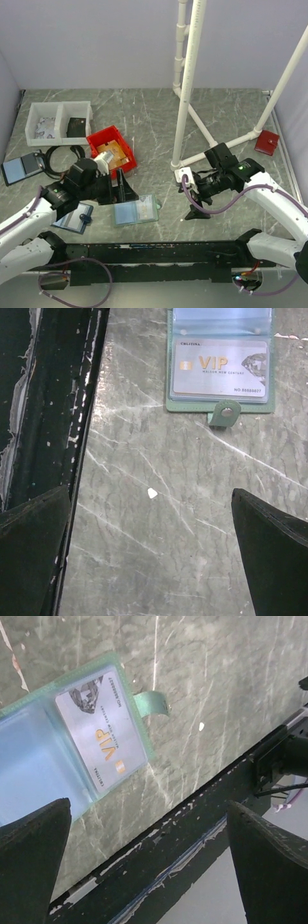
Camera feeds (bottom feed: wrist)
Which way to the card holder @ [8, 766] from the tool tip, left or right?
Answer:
left
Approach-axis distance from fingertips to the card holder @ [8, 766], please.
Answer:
4.3cm
